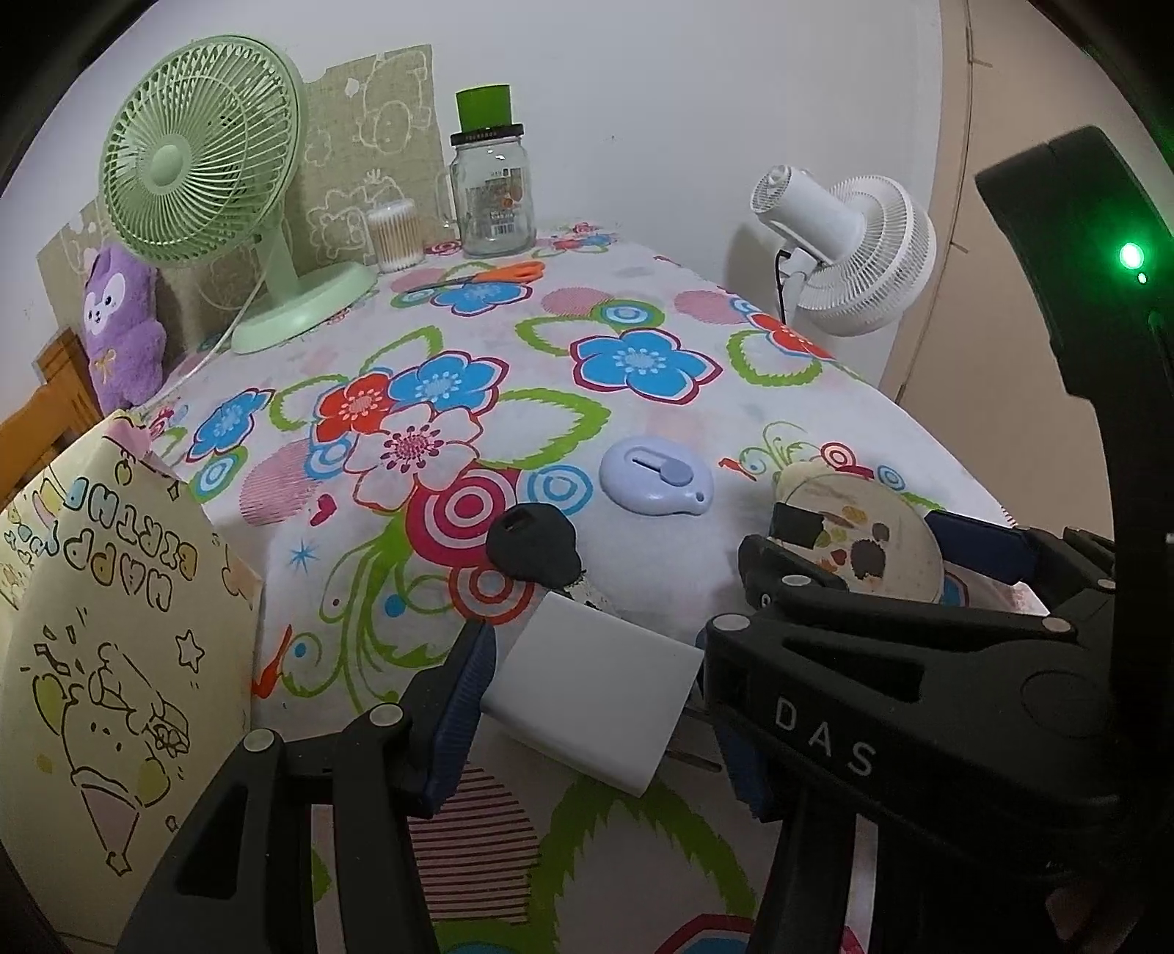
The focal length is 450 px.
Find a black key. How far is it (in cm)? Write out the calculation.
Position in the image: (536, 544)
Edges: (487, 531), (578, 555)
Span in the image = sqrt((578 - 487)^2 + (555 - 531)^2) = 94 px
Physical span ≈ 3.5 cm
Depth = focal length * physical span / span in the image = 450 * 3.5 / 94 = 16.8 cm
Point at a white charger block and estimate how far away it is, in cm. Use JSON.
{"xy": [594, 694], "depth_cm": 10.0}
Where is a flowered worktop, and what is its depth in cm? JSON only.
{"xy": [624, 410], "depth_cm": 21.1}
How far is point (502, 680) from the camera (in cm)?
10.3
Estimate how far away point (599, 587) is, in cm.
14.9
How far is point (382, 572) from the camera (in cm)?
15.5
